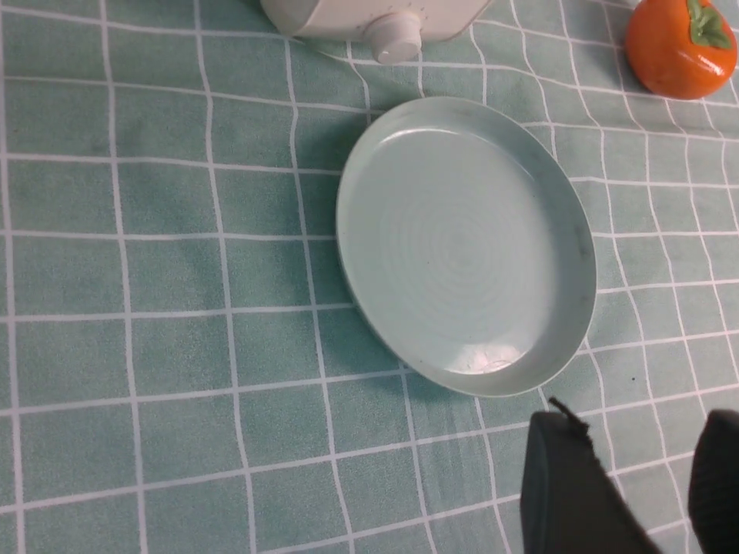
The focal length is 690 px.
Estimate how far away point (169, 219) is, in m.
0.344
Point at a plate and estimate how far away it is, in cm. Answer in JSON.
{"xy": [464, 247], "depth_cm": 42.9}
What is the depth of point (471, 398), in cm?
41.1
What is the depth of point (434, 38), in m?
0.420
